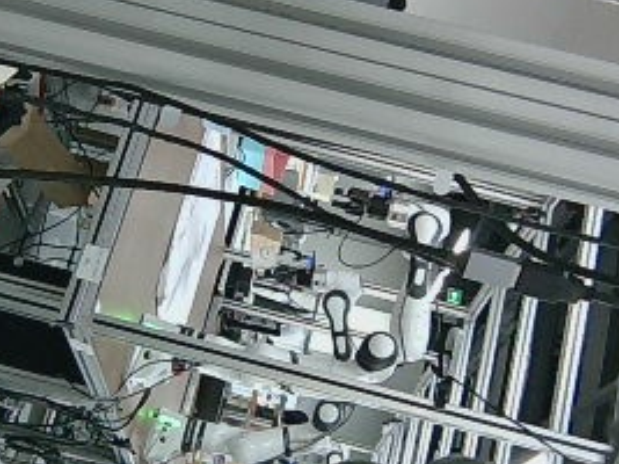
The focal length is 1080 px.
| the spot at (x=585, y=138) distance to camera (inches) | 19.0 |
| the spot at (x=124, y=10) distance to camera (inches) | 19.2 |
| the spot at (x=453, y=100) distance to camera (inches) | 19.0 |
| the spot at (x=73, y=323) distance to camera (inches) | 84.5 |
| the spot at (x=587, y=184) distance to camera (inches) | 19.0 |
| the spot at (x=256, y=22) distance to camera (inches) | 19.3 |
